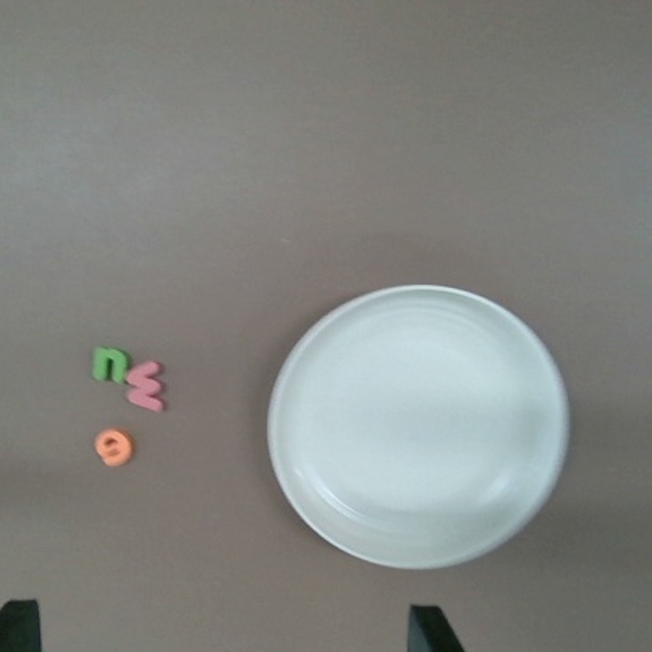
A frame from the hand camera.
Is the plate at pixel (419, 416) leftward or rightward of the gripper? right
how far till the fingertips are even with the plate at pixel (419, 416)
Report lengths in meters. 0.281 m
